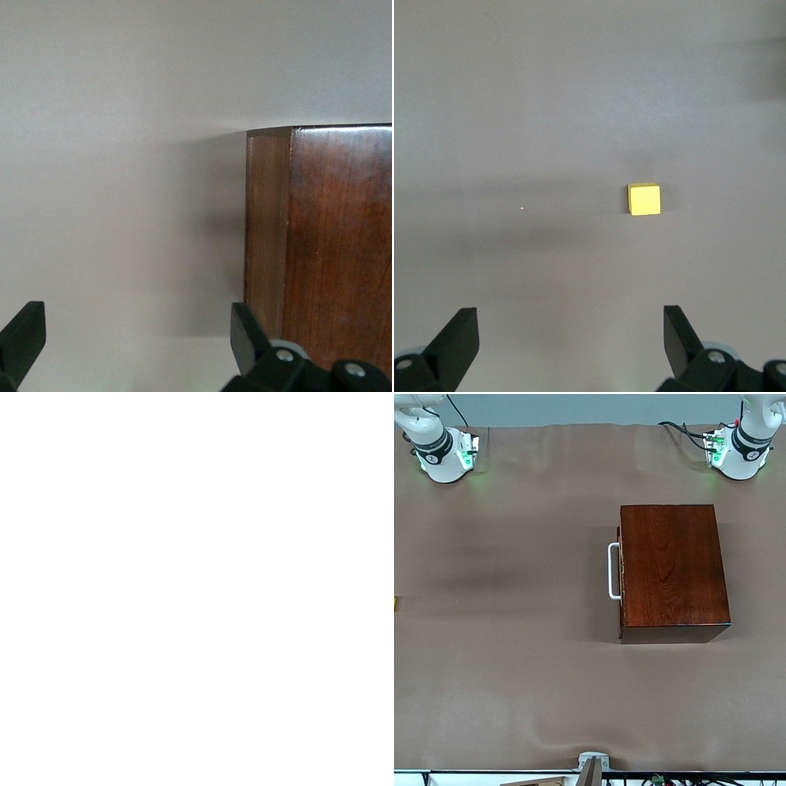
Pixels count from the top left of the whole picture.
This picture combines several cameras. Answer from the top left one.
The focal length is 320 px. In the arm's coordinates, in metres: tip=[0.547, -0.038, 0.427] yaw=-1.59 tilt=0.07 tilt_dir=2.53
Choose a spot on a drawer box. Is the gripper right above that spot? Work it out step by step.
Drawer box: at (331, 245)
Where the gripper would land: (162, 198)
Error right in the image: about 0.211 m
Error up in the image: about -0.029 m
Image right, in the arm's axes = (cos(yaw), sin(yaw)) = (cos(-1.59), sin(-1.59)) = (-0.019, -1.000)
Image up, in the arm's axes = (-sin(yaw), cos(yaw)) = (1.000, -0.019)
Move = error right * image right + error up * image up = 0.211 * (-0.019, -1.000) + (-0.029) * (1.000, -0.019) = (-0.033, -0.210) m
Target = tip + move = (0.547, -0.038) + (-0.033, -0.210) = (0.514, -0.248) m
Distance to move = sqrt((-0.033)^2 + (-0.210)^2) = 0.213 m
Lined up (within 0.02 m)? 0.213 >= 0.02, so no
